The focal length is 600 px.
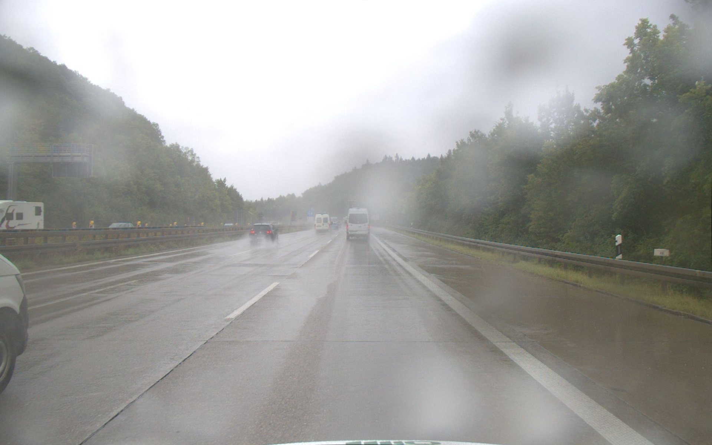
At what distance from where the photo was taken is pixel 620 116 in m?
22.4

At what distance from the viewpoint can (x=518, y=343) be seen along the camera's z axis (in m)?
7.64

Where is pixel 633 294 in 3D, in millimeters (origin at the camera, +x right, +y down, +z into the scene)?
(5630, 1497, 12406)

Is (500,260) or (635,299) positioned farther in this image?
(500,260)

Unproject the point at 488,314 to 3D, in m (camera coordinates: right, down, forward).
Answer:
(2.16, 1.56, 10.26)

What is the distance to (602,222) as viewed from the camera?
2666 cm

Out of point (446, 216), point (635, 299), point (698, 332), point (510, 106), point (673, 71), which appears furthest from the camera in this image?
point (446, 216)

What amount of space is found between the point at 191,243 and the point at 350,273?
15.1 metres

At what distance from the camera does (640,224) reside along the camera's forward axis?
24426mm

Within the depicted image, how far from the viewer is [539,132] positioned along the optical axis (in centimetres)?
3758

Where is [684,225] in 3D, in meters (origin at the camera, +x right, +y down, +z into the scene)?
(9.88, 0.19, 18.35)

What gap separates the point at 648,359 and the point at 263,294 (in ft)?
26.3

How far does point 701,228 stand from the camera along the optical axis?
19330 millimetres

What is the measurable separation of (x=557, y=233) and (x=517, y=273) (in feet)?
36.6

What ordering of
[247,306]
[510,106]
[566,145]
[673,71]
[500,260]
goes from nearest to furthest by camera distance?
[247,306] → [673,71] → [500,260] → [566,145] → [510,106]

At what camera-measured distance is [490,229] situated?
44767 millimetres

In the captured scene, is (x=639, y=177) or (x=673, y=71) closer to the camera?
(x=673, y=71)

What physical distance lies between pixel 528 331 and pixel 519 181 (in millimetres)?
30273

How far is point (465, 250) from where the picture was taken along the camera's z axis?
3162 cm

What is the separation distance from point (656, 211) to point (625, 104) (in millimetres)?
6551

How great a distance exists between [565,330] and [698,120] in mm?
11426

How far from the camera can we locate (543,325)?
9.12 meters

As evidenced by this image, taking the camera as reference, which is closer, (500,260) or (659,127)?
(659,127)
